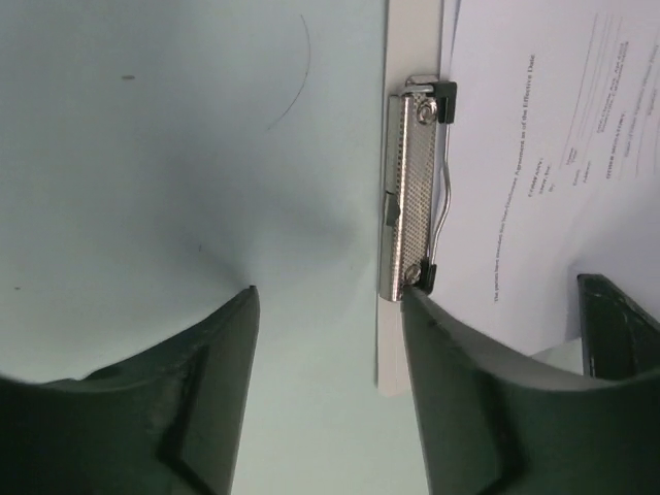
Input: What's the along-axis gap between the gripper tips and the clip? In centimetres, please. Roughly is fine. (Use "N/A" if it's out of view.)
Output: Around 4 cm.
Input: Which way is the sparsely printed file at (547, 154), left or right of the gripper jaws? (Use "N/A" if it's out of view.)
Output: Right.
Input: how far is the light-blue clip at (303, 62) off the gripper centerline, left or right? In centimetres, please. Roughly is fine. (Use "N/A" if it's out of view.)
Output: N/A
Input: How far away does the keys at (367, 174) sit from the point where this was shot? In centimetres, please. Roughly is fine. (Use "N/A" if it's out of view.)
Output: N/A
